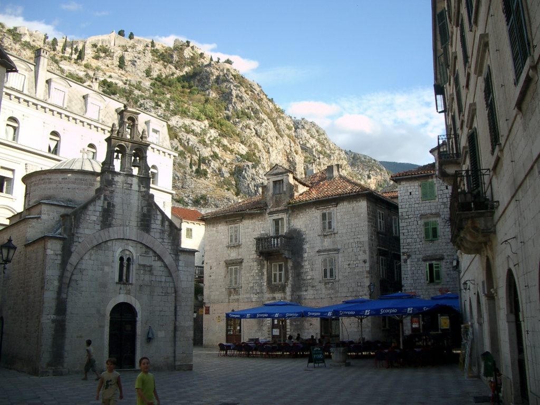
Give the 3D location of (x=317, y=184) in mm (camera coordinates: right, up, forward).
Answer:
(3891, 1500, 40594)

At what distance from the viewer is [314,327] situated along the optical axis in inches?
1396

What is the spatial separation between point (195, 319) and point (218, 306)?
6.27m

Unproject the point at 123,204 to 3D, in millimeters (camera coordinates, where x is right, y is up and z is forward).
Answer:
(-6863, -87, 23094)

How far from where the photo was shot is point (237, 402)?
1402 centimetres

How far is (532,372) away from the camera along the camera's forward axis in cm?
923

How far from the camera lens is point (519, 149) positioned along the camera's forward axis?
349 inches

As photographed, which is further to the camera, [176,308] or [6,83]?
[6,83]

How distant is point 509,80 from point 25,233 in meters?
21.1

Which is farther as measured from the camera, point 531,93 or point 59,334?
point 59,334

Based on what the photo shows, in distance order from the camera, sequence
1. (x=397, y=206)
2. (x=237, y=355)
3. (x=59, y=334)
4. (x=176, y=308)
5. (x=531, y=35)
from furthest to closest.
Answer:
(x=397, y=206) → (x=237, y=355) → (x=176, y=308) → (x=59, y=334) → (x=531, y=35)

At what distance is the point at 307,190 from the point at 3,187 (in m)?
22.2

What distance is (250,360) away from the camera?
97.4 feet

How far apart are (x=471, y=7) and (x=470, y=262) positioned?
9.87m

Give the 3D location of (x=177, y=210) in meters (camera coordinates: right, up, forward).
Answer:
(-11.74, -0.98, 62.81)

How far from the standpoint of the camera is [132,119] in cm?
2497

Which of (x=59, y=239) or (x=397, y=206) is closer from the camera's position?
(x=59, y=239)

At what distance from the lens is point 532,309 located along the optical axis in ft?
28.7

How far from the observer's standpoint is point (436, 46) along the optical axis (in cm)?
2484

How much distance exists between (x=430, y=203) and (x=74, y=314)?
23.7 m

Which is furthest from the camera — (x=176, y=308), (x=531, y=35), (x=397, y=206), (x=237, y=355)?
(x=397, y=206)

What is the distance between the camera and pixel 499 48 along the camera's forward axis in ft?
32.3

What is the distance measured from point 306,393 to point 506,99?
10.6 m
